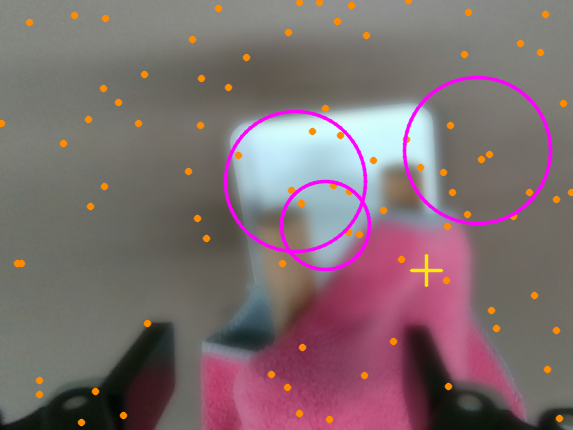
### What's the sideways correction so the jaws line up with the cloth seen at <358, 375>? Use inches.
Should be 0.9 inches right.

